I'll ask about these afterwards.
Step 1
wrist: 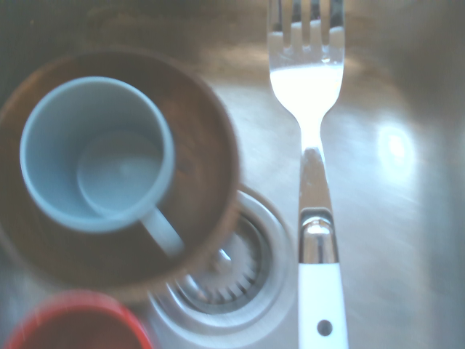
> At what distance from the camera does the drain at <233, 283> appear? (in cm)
32.5 cm.
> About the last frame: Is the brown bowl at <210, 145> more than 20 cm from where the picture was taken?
yes
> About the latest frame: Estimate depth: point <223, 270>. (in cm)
32.7 cm or so.
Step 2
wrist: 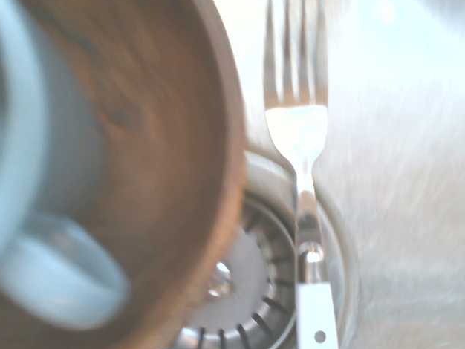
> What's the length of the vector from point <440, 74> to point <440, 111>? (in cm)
Just about 1.5 cm.
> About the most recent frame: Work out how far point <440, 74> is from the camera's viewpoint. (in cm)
Around 18.6 cm.
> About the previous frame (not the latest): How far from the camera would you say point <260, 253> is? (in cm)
The camera is 33.0 cm from point <260, 253>.
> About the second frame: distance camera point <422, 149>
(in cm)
Looks like 18.9 cm.
